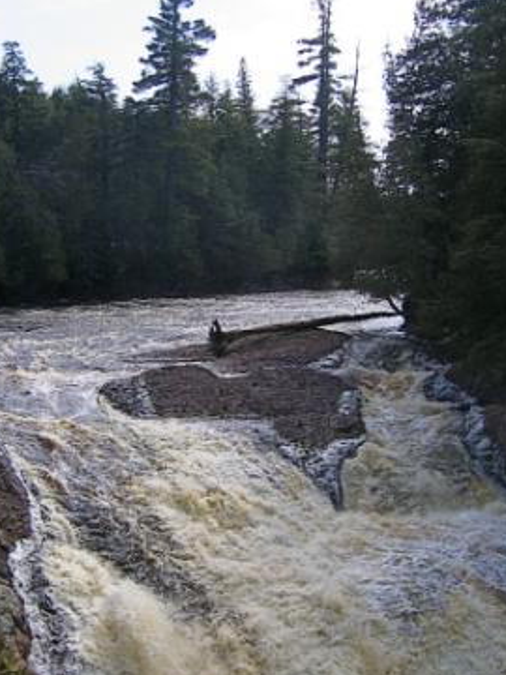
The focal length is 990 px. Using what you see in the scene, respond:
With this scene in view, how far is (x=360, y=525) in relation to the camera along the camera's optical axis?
12.5 m

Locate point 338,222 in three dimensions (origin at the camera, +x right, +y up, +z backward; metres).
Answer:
(1.89, 2.56, -21.96)

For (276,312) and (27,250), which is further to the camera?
(27,250)

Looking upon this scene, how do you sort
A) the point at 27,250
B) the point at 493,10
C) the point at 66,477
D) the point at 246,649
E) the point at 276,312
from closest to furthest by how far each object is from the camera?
the point at 246,649 → the point at 66,477 → the point at 493,10 → the point at 276,312 → the point at 27,250

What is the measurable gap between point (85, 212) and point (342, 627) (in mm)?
32024

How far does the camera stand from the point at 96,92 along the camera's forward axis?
41.2m

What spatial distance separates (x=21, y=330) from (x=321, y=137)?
34281mm

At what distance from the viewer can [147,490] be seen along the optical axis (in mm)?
11769

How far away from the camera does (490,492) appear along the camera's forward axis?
1405 centimetres

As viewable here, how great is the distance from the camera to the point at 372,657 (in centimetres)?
983

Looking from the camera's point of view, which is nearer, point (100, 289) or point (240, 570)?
point (240, 570)

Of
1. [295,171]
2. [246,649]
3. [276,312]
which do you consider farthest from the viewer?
[295,171]

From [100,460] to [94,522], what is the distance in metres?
1.41

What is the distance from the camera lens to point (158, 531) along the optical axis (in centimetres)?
1106

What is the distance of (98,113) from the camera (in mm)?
41361

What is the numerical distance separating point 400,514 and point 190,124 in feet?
108

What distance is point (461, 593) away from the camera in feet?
36.5

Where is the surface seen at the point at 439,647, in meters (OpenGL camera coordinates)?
(1.90, -3.17, -10.17)

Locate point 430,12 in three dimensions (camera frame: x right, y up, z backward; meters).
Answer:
(3.98, 7.32, -22.29)

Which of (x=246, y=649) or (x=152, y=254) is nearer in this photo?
(x=246, y=649)

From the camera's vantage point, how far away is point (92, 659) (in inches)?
354

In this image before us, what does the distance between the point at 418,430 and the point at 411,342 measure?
460 centimetres

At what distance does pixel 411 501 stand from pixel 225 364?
201 inches
